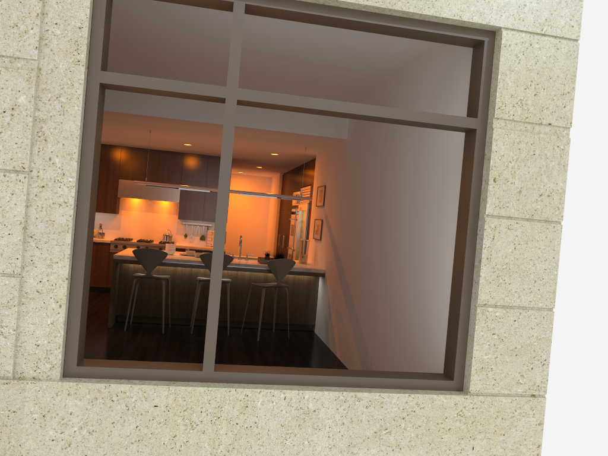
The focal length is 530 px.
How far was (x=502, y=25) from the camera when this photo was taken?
3116mm

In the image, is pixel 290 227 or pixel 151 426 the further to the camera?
pixel 290 227

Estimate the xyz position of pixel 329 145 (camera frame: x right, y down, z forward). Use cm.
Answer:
(34, -112, 718)

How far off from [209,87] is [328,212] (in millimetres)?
4342

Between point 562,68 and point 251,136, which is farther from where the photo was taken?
point 251,136

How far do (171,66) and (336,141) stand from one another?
89.9 inches

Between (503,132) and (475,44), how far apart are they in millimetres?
598

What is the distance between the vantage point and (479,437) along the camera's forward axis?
3166mm

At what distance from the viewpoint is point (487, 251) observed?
3.14 meters

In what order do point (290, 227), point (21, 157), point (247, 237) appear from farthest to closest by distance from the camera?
point (247, 237) → point (290, 227) → point (21, 157)

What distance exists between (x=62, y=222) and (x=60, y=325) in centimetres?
54

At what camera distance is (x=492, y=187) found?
3.13 m

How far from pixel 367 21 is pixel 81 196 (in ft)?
6.21

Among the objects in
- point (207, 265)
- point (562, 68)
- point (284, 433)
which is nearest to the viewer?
point (284, 433)

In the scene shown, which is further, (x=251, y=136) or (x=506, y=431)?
(x=251, y=136)

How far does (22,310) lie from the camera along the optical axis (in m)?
2.76

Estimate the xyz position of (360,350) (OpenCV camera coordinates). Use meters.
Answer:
(0.57, 1.22, 5.28)

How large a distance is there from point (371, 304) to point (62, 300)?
2996 mm

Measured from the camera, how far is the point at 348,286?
588 cm

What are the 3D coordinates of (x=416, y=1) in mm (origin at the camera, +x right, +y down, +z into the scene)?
(646, -1300, 3022)

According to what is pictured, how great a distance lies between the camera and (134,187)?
9.43 metres

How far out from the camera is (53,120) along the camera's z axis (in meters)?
2.75

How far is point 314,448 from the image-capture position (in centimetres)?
299
